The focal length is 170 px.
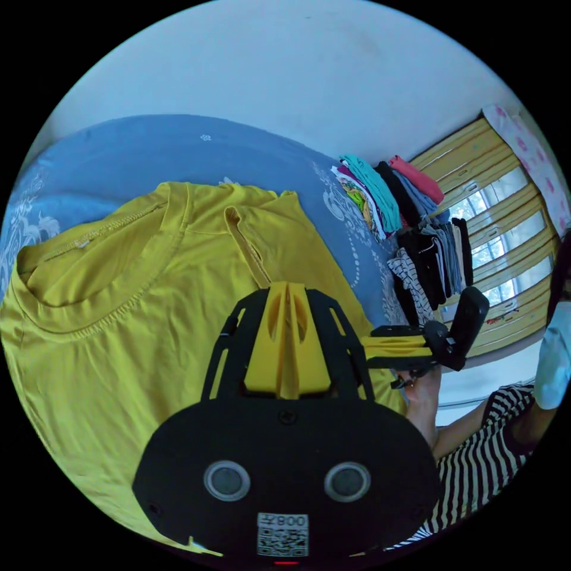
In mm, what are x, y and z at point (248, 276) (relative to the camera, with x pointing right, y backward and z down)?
(-54, -228, -19)

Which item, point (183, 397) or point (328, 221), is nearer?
point (183, 397)

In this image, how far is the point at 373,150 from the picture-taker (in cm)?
75.8

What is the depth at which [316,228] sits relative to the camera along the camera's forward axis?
37.8cm

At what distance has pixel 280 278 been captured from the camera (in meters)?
0.250

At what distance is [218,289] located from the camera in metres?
0.199

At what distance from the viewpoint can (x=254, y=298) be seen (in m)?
0.105

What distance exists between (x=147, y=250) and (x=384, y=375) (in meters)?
0.533

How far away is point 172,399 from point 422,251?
3.779ft

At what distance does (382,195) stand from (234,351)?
2.414 feet

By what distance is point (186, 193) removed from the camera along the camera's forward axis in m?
0.181

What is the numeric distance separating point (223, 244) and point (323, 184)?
0.471 meters

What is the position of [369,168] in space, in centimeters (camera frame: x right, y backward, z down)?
(35.7, -55.7, -52.6)

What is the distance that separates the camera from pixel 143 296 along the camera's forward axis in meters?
0.140

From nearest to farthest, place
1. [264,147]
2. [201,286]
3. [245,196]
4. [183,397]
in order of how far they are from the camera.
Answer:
[183,397], [201,286], [245,196], [264,147]

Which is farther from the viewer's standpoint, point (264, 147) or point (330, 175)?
point (330, 175)

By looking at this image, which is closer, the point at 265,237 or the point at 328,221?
the point at 265,237

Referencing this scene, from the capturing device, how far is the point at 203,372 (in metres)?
0.157

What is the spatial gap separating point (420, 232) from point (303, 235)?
936 mm

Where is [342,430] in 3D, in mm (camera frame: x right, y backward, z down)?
(18, -42, 47)

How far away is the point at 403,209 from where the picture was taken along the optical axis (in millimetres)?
791

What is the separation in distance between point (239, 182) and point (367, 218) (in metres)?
0.545

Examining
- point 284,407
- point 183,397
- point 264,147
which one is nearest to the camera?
point 284,407
